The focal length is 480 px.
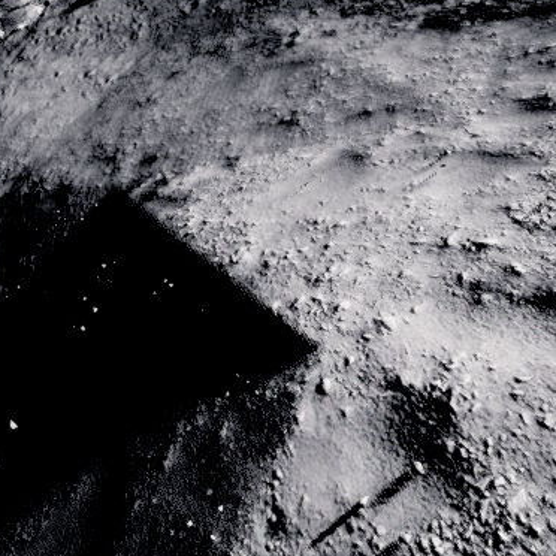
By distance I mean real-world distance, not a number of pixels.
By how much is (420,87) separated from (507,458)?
5.56 metres

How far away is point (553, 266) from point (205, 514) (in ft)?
7.61

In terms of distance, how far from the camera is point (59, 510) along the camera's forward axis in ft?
10.6

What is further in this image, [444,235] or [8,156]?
[8,156]

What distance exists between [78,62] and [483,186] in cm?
1497

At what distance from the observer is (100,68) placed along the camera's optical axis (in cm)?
1468

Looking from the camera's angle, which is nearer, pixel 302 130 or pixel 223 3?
pixel 302 130

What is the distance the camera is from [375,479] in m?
1.94

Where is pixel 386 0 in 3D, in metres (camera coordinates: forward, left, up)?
(10.00, -2.26, 5.51)

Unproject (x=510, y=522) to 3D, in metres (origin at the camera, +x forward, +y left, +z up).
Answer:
(1.59, -0.86, -0.91)

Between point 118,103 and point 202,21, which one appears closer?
point 118,103

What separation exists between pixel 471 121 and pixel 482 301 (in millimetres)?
3194

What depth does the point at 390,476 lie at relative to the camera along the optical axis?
192 centimetres

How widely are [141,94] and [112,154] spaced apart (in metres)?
2.66

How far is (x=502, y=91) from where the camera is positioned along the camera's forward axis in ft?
17.4

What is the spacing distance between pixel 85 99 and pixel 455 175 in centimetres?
1180

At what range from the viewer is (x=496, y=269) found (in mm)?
2748

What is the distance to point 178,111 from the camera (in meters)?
10.2

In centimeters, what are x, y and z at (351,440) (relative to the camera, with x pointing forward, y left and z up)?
(213, -35, -76)

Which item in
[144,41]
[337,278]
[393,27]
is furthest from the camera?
[144,41]

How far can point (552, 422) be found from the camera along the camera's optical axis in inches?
71.4

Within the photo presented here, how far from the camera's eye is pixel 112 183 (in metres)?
9.00

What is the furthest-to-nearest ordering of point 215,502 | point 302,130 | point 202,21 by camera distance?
point 202,21, point 302,130, point 215,502
